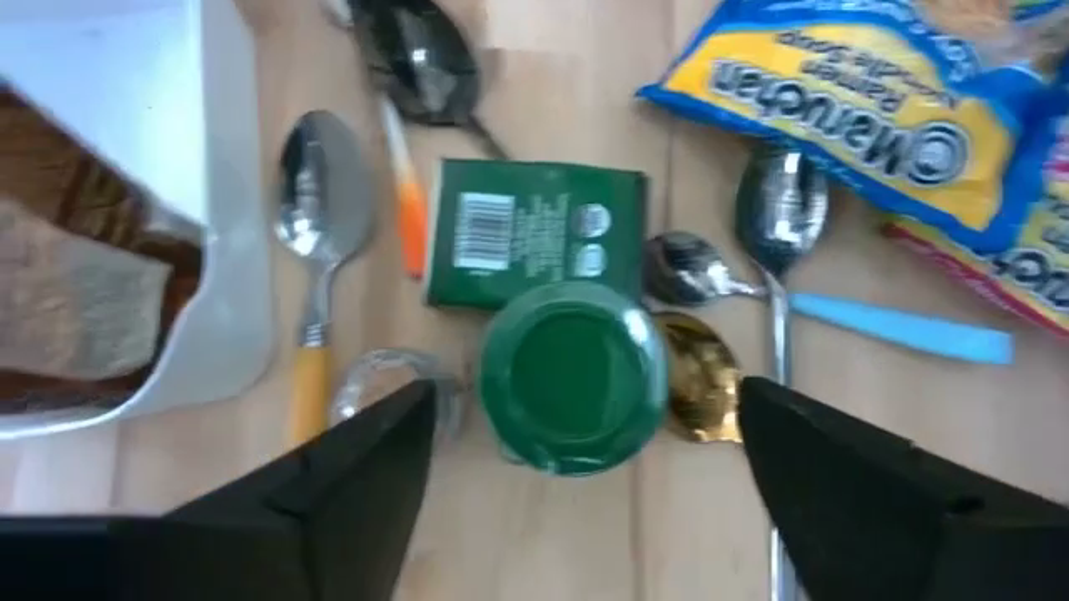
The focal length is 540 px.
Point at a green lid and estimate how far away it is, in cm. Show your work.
Position in the image: (573, 373)
Edge pixels: (573, 282), (573, 474)
Size in the image = 474 - 282 = 192 px
Actual size ~ 4.3 cm
Depth = focal length * actual size / size in the image = 540 * 4.3 / 192 = 12.1 cm
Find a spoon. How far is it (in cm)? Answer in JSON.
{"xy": [328, 207], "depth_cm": 21.9}
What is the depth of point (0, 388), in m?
0.128
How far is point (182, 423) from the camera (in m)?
0.220
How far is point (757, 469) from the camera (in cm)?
9.9
